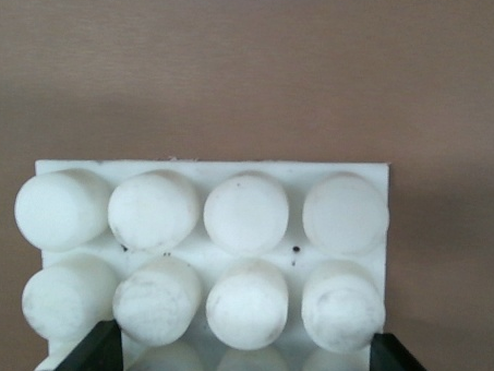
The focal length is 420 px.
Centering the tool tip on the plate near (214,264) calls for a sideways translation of 1.3cm left.
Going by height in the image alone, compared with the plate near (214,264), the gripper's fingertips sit lower.
